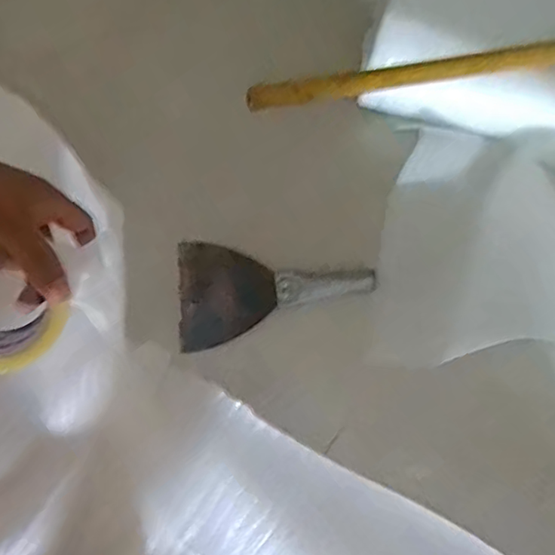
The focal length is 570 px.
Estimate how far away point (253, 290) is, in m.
0.61
